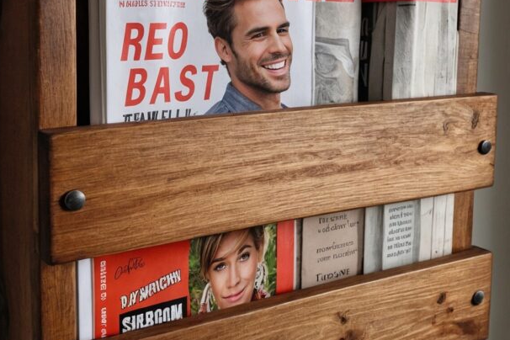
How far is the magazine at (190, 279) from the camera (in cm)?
54.9
